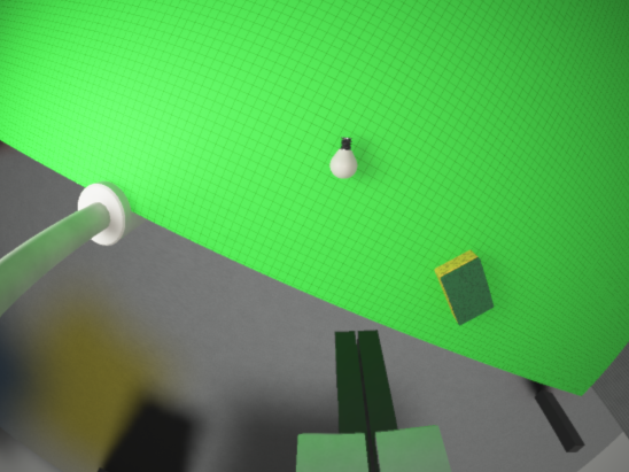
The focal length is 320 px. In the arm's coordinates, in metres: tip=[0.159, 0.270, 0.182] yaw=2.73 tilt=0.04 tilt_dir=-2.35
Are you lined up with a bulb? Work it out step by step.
Bulb: pixel (343, 160)
Where the gripper would land: (331, 187)
Error right in the picture ≈ 0.013 m
Error up in the picture ≈ 0.036 m
Picture right, in the arm's axes = (cos(yaw), sin(yaw)) = (cos(2.73), sin(2.73)) = (-0.916, 0.400)
Picture up, in the arm's axes = (-sin(yaw), cos(yaw)) = (-0.400, -0.916)
Move = error right × picture right + error up × picture up = 0.013 × (-0.916, 0.400) + 0.036 × (-0.400, -0.916) = (-0.026, -0.028) m
New position = tip + move = (0.159, 0.270) + (-0.026, -0.028) = (0.133, 0.242) m
Distance to move = √((-0.026)² + (-0.028)²) = 0.038 m
Lined up (within 0.02 m)? 0.038 ≥ 0.02, so no
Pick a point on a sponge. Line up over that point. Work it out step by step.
Sponge: pixel (465, 287)
Where the gripper would land: (331, 187)
Error right in the picture ≈ 0.177 m
Error up in the picture ≈ -0.129 m
Picture right, in the arm's axes = (cos(yaw), sin(yaw)) = (cos(2.73), sin(2.73)) = (-0.916, 0.400)
Picture up, in the arm's axes = (-sin(yaw), cos(yaw)) = (-0.400, -0.916)
Move = error right × picture right + error up × picture up = 0.177 × (-0.916, 0.400) + (-0.129) × (-0.400, -0.916) = (-0.111, 0.189) m
New position = tip + move = (0.159, 0.270) + (-0.111, 0.189) = (0.048, 0.459) m
Distance to move = √((-0.111)² + 0.189²) = 0.219 m
Lined up to begin with (within 0.02 m)? 0.219 ≥ 0.02, so no
